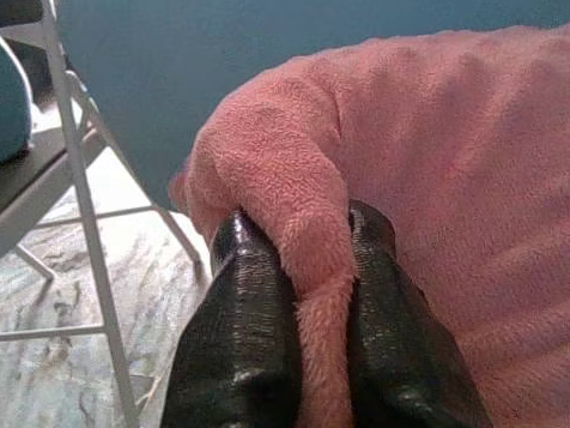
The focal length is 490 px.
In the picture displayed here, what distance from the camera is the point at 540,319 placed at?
0.08m

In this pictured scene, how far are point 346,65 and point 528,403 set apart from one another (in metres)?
0.08

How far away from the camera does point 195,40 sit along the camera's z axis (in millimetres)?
319

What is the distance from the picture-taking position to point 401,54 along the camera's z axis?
128mm

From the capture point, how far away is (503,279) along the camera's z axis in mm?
90

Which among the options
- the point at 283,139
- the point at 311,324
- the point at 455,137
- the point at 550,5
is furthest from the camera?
the point at 550,5

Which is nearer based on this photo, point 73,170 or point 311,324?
point 311,324

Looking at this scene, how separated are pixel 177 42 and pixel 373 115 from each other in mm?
246

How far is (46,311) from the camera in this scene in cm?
104.9

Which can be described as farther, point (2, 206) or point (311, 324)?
point (2, 206)

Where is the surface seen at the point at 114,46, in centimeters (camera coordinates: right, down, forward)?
(-11.5, -11.3, 32.1)

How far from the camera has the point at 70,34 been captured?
319 mm

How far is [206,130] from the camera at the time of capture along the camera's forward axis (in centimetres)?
10.4

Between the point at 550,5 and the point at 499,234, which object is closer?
the point at 499,234

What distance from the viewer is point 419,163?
0.11 meters

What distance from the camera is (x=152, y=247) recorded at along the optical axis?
3.676ft

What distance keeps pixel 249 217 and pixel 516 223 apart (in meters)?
0.05

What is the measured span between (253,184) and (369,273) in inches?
0.99

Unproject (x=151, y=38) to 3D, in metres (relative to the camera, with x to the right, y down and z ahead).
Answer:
(-0.089, -0.116, 0.319)

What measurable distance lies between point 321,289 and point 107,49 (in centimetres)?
31.0

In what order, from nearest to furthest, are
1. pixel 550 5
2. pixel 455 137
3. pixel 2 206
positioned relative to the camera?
pixel 455 137 < pixel 550 5 < pixel 2 206

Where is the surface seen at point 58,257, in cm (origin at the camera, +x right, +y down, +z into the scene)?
(-57.0, 10.8, 120.3)

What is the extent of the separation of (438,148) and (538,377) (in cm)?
5.2
